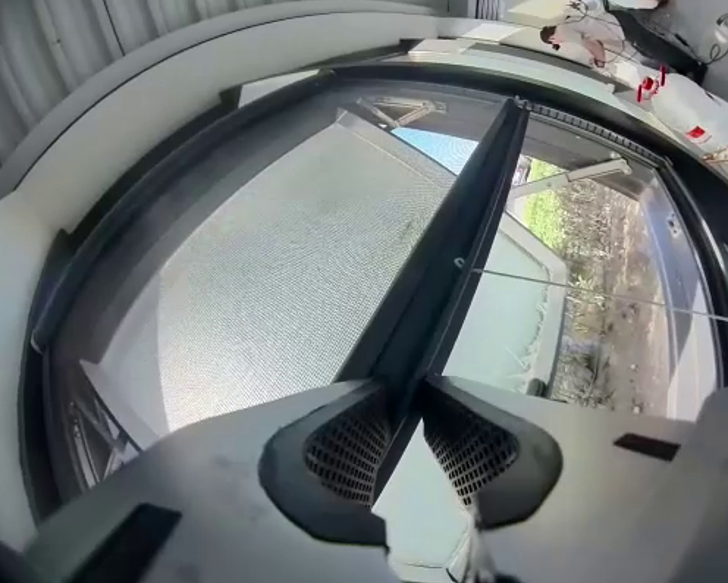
The point at (256,360) has a depth from the camera of 34cm.
The point at (289,379) has a depth from the camera of 34cm.
The point at (289,147) has a depth from the camera of 45cm.
